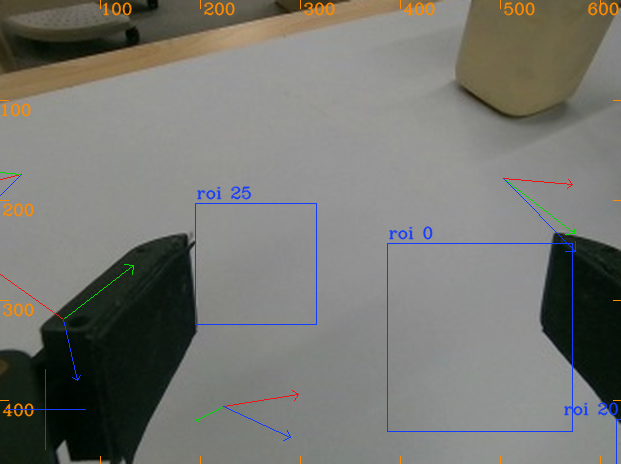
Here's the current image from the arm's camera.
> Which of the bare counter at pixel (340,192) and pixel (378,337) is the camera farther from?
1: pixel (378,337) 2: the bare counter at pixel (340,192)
2
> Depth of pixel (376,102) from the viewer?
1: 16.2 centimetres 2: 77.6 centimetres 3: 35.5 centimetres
3
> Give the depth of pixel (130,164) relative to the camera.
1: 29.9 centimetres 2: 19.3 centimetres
1
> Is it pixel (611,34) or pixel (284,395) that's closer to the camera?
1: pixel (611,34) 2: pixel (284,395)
2
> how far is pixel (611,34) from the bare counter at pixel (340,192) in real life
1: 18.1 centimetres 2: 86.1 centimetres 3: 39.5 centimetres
3
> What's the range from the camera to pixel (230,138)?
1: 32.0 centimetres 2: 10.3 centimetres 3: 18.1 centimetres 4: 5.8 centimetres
1
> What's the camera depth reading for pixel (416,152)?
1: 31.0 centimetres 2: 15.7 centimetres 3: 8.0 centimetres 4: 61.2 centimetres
1
